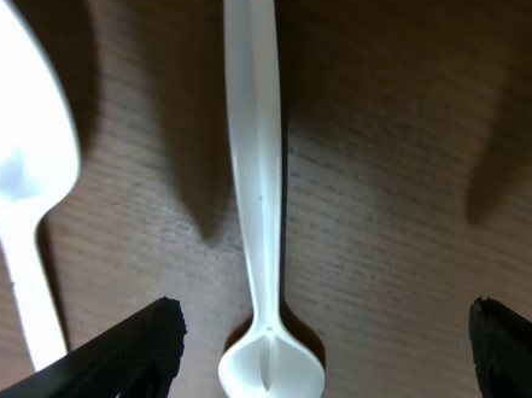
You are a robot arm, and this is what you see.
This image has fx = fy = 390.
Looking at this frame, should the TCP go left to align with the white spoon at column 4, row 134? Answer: yes
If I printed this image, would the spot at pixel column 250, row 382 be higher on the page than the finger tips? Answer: no
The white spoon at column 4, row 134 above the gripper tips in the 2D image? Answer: yes
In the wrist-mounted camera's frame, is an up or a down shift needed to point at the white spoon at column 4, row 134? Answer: up
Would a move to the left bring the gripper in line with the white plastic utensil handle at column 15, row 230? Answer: yes
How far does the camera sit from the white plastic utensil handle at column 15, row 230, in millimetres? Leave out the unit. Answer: 106
